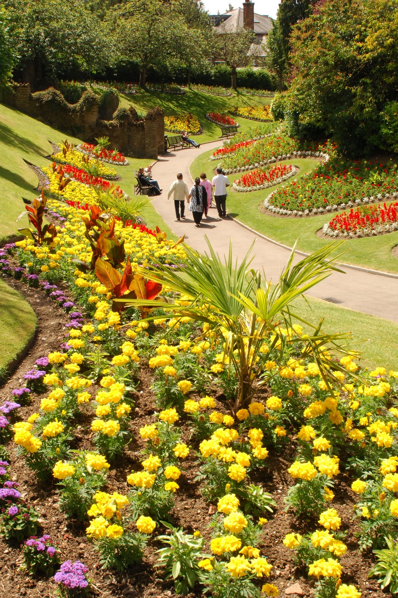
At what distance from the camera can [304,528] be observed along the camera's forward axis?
2.96 metres

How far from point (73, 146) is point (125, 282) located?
1789cm

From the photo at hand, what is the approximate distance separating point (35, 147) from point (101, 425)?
1701cm

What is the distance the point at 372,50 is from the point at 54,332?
1513cm

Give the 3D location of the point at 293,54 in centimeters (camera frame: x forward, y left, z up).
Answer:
(1819, -374, 969)

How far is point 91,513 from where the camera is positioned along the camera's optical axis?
2605mm

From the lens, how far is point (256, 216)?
15.2 metres

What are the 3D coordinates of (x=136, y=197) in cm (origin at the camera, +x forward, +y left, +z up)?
(1606, 218, 357)

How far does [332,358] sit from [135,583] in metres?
3.28

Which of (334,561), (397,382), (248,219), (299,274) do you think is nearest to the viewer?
(334,561)

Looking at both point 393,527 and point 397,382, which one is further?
point 397,382

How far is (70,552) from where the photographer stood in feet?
9.18

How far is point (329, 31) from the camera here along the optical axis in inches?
645

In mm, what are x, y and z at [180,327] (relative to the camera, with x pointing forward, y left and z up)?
(5070, 202, -314)

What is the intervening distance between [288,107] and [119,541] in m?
20.6

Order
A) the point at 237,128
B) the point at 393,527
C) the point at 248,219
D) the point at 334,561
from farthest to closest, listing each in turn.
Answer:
the point at 237,128 → the point at 248,219 → the point at 393,527 → the point at 334,561

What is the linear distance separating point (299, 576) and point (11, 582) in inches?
65.2

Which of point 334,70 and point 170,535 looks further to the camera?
point 334,70

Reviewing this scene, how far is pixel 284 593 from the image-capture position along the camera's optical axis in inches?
101

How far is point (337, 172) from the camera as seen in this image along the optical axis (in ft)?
52.1

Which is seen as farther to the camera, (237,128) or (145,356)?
(237,128)

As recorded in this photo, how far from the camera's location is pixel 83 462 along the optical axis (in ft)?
10.2

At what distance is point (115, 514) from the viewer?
2.62 metres
